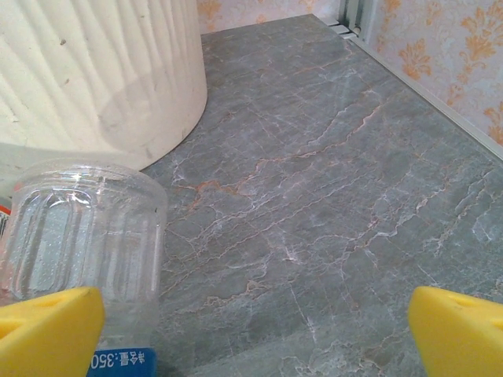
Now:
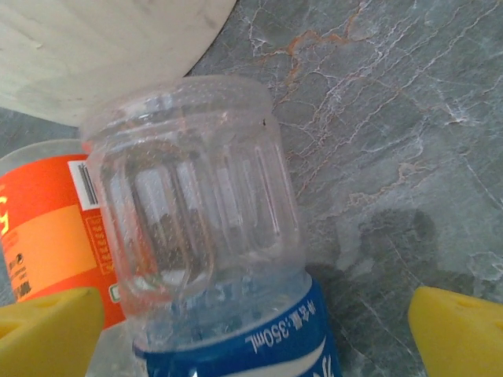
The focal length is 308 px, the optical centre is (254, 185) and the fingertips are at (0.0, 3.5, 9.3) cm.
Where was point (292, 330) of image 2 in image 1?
[117, 363]
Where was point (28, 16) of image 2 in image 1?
[23, 102]
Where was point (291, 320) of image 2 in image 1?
[120, 356]
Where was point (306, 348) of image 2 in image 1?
out of view
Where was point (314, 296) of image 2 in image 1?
[148, 353]
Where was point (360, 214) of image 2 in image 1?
[211, 313]
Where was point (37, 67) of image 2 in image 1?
[3, 132]
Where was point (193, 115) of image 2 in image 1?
[110, 185]
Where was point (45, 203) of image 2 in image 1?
out of view
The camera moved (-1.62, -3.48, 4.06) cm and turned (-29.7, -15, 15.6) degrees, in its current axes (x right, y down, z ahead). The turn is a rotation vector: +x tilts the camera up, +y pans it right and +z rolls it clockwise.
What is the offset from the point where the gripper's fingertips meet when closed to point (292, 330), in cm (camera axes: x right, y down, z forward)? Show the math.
Same point in image 1: (117, 363)
Lens distortion: small
Without the rotation = (117, 363) rotated by (29.7, 15, -15.6) degrees = (241, 197)
Disparity in y = 197 - 330 = -133 px
Pixels from centre = 197 - 185 = 12 px
Depth = (focal length * move down - pixels from centre * move ahead) / disparity = (308 * (-3.48) - 12 * 4.06) / (-133) = (-1071.84 - 48.72) / (-133) = -1120.56 / (-133) = 8.4 cm
Right of the camera = (x - centre x) * depth / focal length = (292 - 254) * 8.4 / 308 = 1.0 cm
Down from the camera = (y - centre y) * depth / focal length = (330 - 185) * 8.4 / 308 = 4.0 cm
Offset = (right, down, depth) - fingertips = (1.0, 4.0, 8.4) - (0.0, 3.5, 9.3) = (1.0, 0.5, -0.9) cm
Between the fingers? yes
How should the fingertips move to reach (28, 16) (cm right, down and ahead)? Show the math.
Same point in image 1: (23, 102)
Lens distortion: small
Without the rotation = (23, 102) rotated by (29.7, 15, -15.6) degrees = (57, -10)
Disparity in x = 57 - 28 = 29 px
Pixels from centre = 57 - 254 = -197 px
Depth = (focal length * move right - pixels from centre * move ahead) / disparity = (308 * (-1.62) - (-197) * 4.06) / 29 = (-498.96 - (-799.82)) / 29 = 300.86 / 29 = 10.4 cm
Right of the camera = (x - centre x) * depth / focal length = (28 - 254) * 10.4 / 308 = -7.6 cm
Down from the camera = (y - centre y) * depth / focal length = (16 - 185) * 10.4 / 308 = -5.7 cm
Offset = (right, down, depth) - fingertips = (-7.6, -5.7, 10.4) - (0.0, 3.5, 9.3) = (-7.6, -9.2, 1.1) cm
Between the fingers? no
